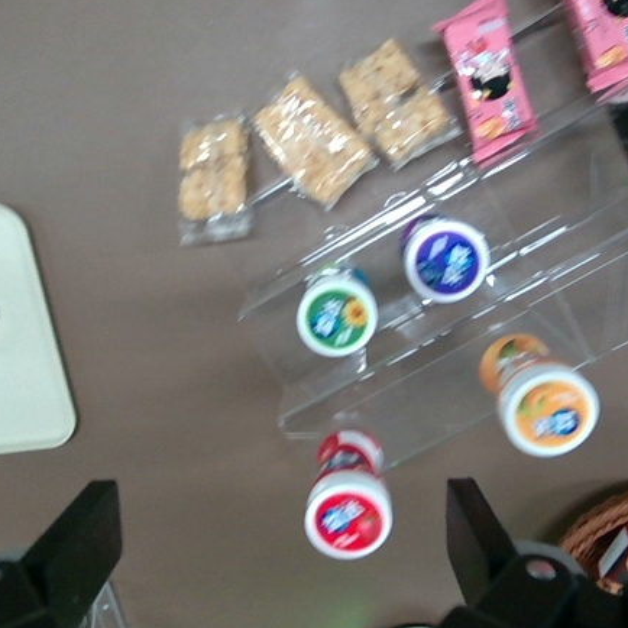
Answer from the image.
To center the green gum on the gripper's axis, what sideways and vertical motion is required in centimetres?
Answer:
Adjust 1.9 cm right and 0.8 cm up.
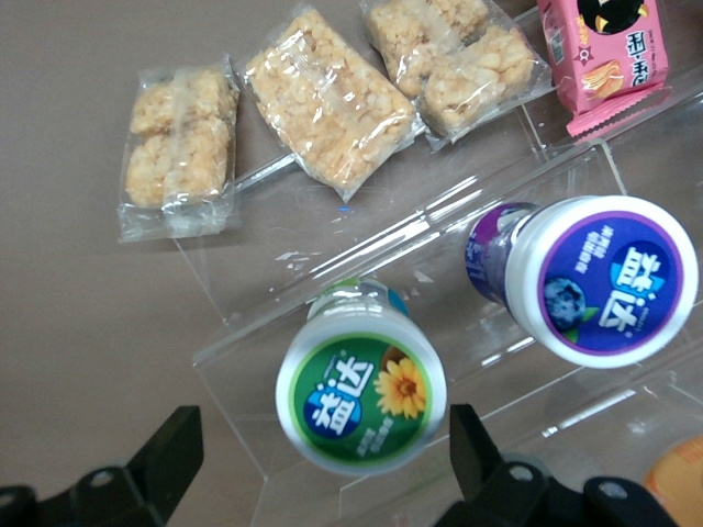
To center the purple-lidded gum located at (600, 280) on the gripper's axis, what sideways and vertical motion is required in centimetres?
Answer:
Adjust 8.4 cm right and 5.1 cm up.
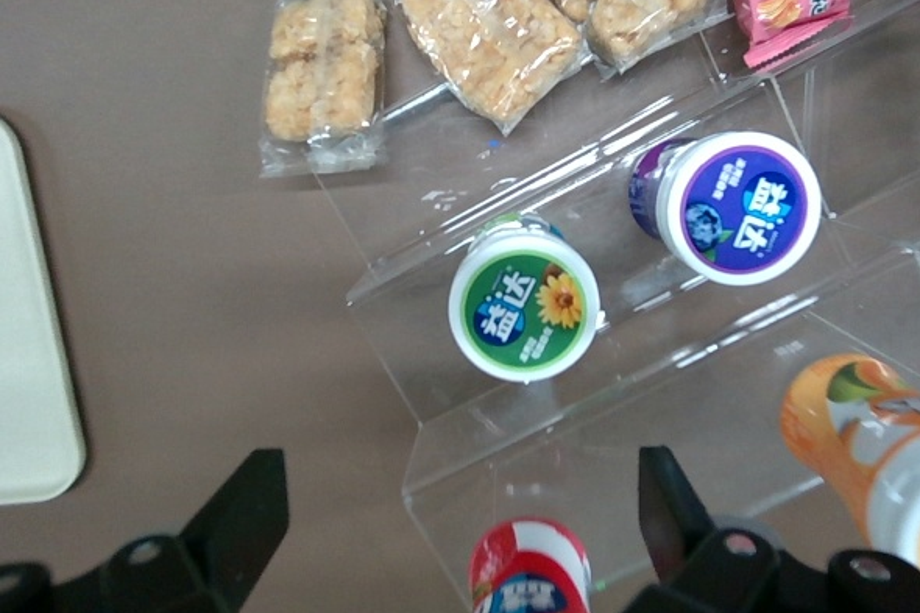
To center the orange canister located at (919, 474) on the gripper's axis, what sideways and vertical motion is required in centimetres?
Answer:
Adjust 12.5 cm right and 1.1 cm down.
